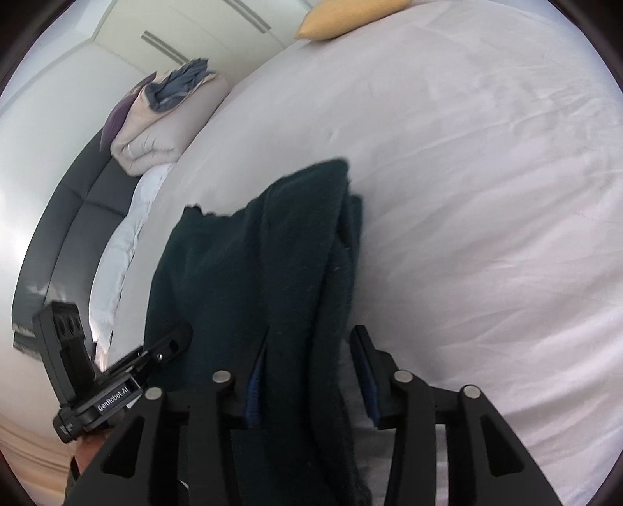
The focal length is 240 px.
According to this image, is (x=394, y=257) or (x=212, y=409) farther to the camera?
(x=394, y=257)

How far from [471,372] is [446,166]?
0.126 m

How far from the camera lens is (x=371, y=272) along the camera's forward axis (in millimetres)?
136

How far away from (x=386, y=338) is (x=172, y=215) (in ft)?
1.926

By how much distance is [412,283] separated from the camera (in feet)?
0.390

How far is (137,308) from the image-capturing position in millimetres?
459

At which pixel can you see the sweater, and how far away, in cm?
(272,272), 13.6 cm

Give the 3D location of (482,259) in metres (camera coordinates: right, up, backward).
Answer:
(0.086, 0.005, -0.100)

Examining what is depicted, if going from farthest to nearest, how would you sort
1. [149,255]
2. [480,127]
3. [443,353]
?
[149,255], [480,127], [443,353]

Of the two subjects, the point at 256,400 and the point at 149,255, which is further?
the point at 149,255

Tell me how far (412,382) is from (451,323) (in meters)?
0.044

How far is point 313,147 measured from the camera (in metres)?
0.241

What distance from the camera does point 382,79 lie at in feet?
0.732

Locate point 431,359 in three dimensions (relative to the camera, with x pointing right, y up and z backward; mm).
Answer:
(56, -43, -97)

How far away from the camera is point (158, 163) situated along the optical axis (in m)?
1.031

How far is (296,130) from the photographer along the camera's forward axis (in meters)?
0.286

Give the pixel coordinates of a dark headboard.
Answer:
(70, 233)

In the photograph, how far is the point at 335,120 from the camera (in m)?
0.239

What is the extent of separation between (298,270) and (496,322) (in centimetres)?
10.4
